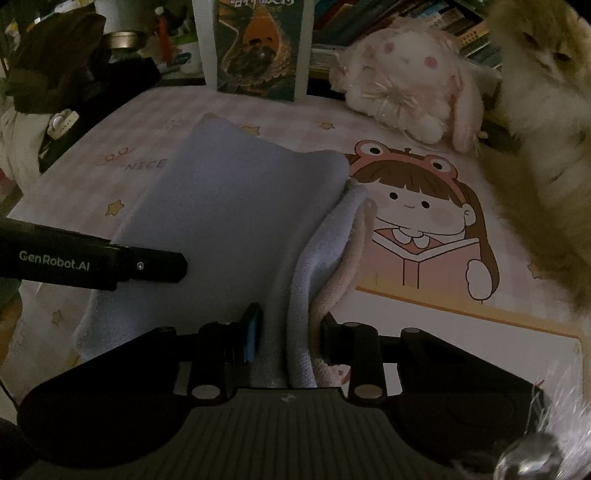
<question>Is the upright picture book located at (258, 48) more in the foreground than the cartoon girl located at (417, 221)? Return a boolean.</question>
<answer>False</answer>
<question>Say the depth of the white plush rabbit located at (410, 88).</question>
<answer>About 298mm</answer>
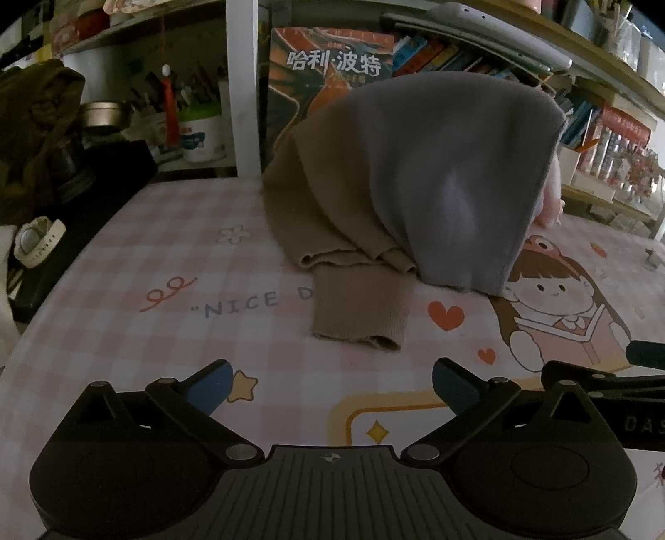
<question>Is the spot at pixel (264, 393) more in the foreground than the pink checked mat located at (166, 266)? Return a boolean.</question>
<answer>True</answer>
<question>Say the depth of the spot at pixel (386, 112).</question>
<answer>About 238mm</answer>
